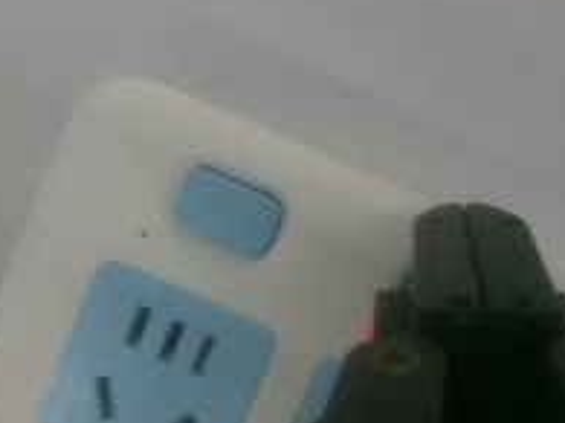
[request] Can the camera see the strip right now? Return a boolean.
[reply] true
